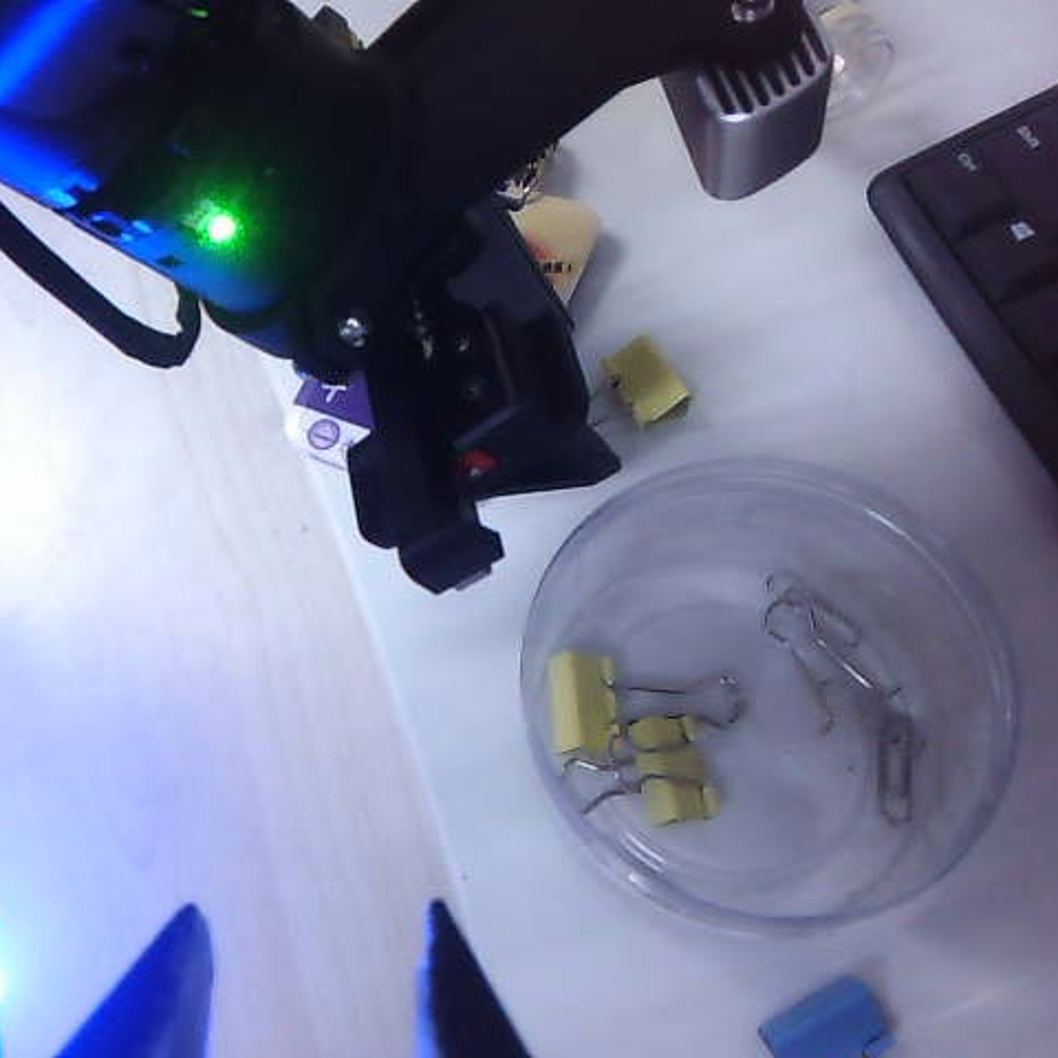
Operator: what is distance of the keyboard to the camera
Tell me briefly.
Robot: Roughly 290 mm from the viewpoint.
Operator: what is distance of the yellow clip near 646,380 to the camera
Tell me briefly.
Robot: Roughly 300 mm from the viewpoint.
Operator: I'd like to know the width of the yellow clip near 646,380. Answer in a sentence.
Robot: My estimate is 17 mm.
